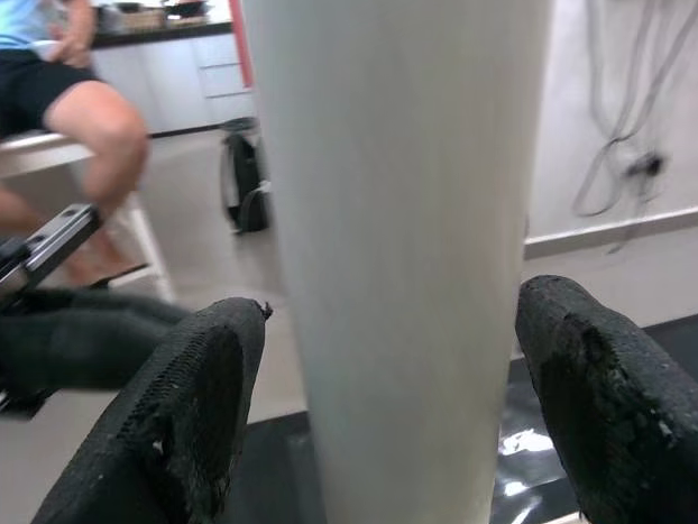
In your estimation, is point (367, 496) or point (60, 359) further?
point (60, 359)

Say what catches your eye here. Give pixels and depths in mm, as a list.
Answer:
- person (58, 84): 921 mm

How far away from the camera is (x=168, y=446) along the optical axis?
0.064m

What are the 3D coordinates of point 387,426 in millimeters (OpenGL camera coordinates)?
(7, -27, -76)

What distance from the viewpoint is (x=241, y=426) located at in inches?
3.35

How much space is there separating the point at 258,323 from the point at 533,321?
0.056 metres

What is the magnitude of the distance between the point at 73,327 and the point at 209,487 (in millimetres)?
119

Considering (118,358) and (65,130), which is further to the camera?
(65,130)

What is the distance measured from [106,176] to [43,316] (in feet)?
2.875

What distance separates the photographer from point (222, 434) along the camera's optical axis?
0.077 meters

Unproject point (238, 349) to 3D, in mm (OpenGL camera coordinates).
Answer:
(-20, -16, -84)

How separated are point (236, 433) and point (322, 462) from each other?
0.054 ft

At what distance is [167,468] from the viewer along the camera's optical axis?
6.4 centimetres

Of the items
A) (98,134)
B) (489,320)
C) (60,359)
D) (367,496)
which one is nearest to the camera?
(489,320)

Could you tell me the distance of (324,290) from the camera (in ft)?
0.212

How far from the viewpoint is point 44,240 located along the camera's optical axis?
18.9 cm

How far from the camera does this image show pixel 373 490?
8.3cm

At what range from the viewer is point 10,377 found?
16.6cm
